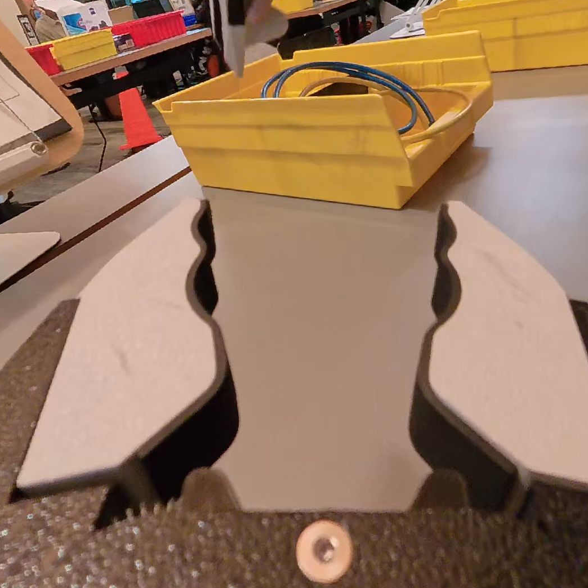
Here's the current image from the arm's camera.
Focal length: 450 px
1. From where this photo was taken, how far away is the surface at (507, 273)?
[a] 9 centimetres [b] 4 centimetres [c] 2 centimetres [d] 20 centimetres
[a] 9 centimetres
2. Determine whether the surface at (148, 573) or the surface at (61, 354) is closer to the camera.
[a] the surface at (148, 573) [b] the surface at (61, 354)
[a] the surface at (148, 573)
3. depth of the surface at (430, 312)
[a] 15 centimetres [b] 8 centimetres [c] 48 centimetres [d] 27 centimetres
[d] 27 centimetres
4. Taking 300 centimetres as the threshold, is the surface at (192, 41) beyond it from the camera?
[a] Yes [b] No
[b] No
